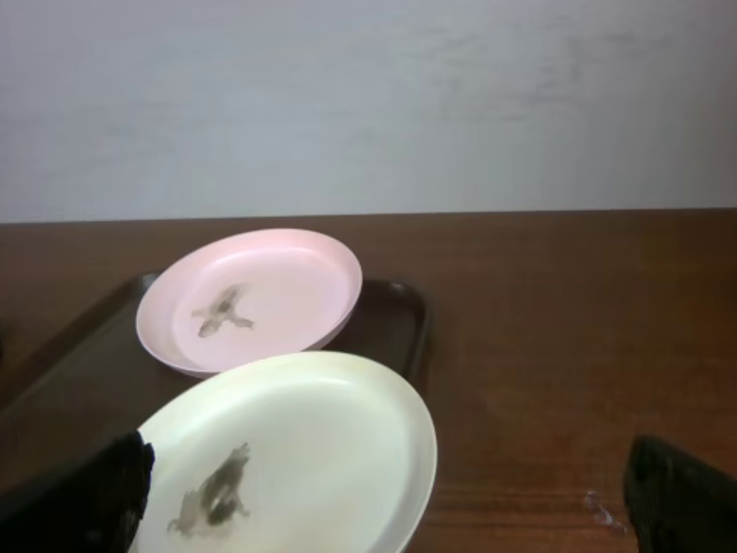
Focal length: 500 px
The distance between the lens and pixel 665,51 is 49.6 cm.
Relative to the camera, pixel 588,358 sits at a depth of 36.3 cm.
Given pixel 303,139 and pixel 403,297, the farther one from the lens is pixel 303,139.
